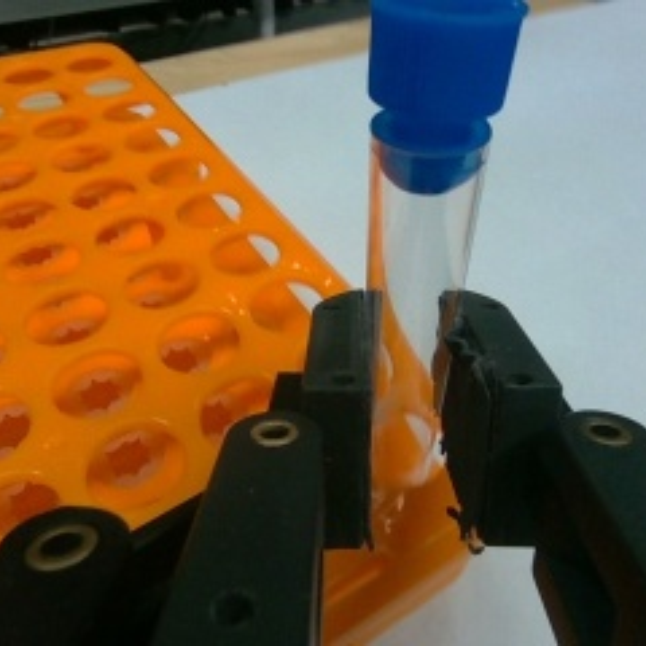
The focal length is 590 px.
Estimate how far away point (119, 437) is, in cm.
11.5
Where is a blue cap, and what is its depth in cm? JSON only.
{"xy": [442, 41], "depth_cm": 5.3}
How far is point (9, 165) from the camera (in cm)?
17.7
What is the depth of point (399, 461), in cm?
9.6
